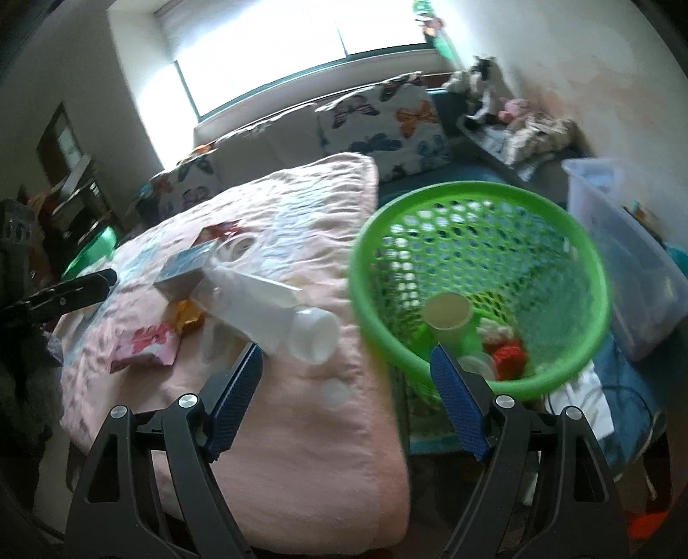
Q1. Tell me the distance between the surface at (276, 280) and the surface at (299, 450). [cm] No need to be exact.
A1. Estimated: 19 centimeters.

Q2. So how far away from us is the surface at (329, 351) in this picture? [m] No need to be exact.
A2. I'd estimate 0.19 meters.

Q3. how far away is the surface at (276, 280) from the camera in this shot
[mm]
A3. The depth is 290 millimeters.

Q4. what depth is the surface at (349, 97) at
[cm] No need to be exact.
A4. Estimated at 101 centimeters.

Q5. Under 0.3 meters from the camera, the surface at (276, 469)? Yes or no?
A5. yes

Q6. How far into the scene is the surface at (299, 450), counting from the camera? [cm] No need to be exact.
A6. The depth is 15 centimeters.

